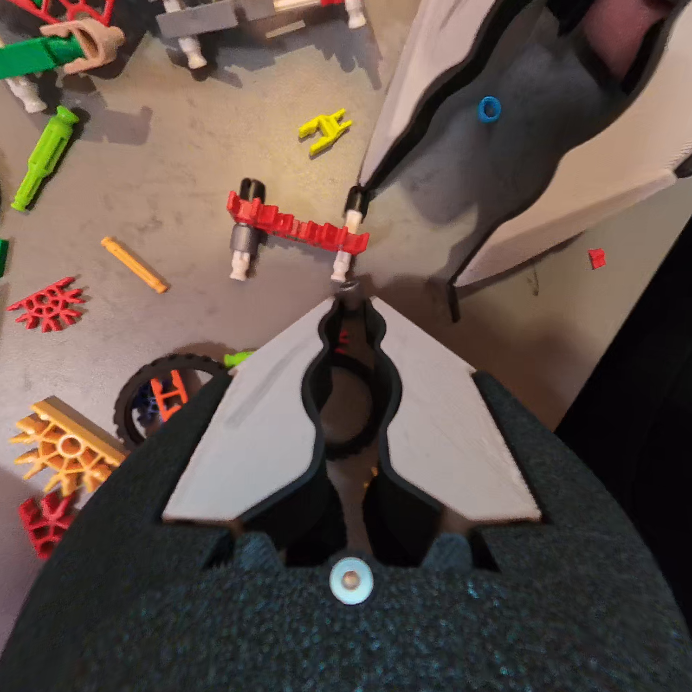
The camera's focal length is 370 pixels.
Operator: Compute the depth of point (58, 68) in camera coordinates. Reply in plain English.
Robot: About 0.128 m from the camera.
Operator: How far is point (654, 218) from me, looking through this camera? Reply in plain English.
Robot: Roughly 0.173 m from the viewpoint.
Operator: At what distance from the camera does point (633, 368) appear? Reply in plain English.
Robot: Point (633, 368) sits about 0.171 m away.
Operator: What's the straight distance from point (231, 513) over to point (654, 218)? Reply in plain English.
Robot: My estimate is 0.218 m.
